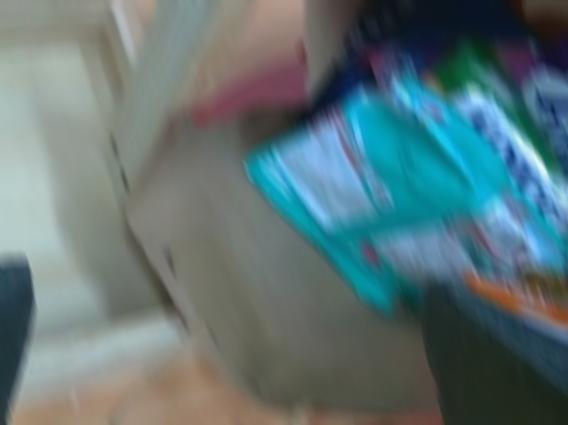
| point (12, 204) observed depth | 38 cm |
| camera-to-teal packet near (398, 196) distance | 37 cm |
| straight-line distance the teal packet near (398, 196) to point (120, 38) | 20 cm |
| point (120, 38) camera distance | 41 cm |
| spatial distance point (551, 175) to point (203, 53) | 19 cm |
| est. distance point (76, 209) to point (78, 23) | 12 cm |
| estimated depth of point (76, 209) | 40 cm |
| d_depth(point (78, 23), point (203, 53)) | 14 cm |
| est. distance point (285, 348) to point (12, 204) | 18 cm |
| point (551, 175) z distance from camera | 35 cm |
